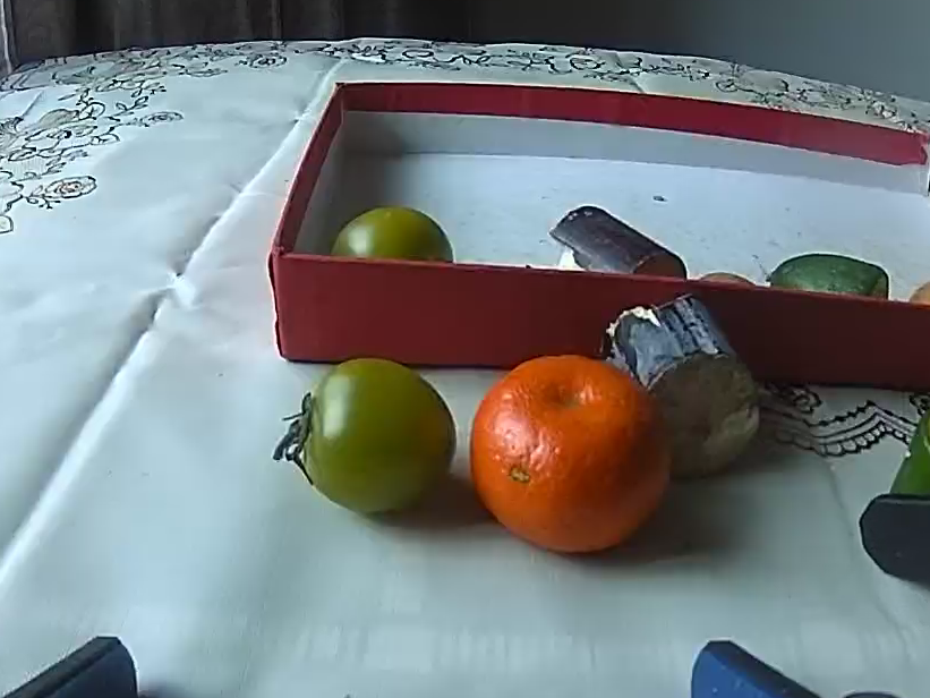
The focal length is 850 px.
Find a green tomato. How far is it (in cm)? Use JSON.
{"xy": [372, 437], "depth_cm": 18.1}
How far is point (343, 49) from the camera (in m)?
0.58
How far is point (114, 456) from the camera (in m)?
0.21
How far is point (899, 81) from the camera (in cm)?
98.9
